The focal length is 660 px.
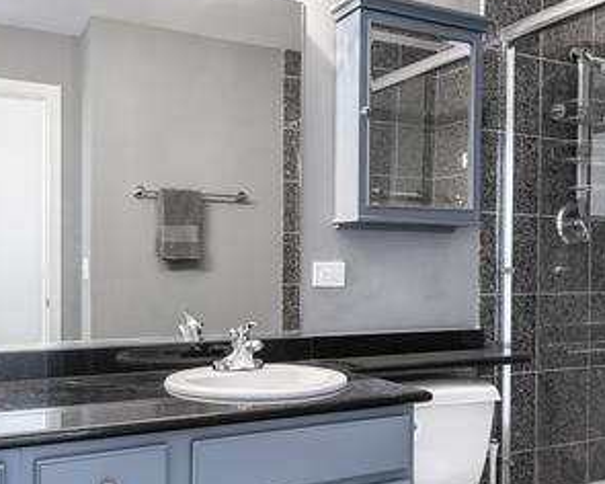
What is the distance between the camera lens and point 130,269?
6.07 feet

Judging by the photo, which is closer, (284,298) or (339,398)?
(339,398)

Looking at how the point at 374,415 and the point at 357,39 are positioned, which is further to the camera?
the point at 357,39

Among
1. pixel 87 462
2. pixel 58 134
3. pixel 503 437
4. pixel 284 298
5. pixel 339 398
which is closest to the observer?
pixel 87 462

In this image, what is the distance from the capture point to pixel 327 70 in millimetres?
2281

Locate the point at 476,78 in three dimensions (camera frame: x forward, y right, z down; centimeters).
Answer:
(249, 60, -56)

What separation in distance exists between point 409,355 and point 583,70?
4.22 ft

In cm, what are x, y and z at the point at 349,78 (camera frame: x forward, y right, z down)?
(225, 14, -51)

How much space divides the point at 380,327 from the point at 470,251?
19.6 inches

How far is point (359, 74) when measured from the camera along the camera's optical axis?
2.23 metres

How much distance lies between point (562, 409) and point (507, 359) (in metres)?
0.58

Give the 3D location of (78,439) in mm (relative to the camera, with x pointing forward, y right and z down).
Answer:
(1162, -418, 370)

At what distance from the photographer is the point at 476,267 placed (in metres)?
2.59

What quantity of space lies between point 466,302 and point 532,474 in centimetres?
73

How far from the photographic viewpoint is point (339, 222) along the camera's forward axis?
2.24 m

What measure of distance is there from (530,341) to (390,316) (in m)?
0.63

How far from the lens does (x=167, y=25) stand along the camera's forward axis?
200 cm

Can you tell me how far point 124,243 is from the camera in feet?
6.06

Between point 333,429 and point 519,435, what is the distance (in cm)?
137

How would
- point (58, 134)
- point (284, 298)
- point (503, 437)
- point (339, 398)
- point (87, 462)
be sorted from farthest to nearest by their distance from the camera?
point (503, 437) > point (284, 298) > point (58, 134) > point (339, 398) > point (87, 462)

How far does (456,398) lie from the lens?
200 centimetres

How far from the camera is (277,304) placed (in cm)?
210

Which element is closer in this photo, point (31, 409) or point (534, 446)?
point (31, 409)
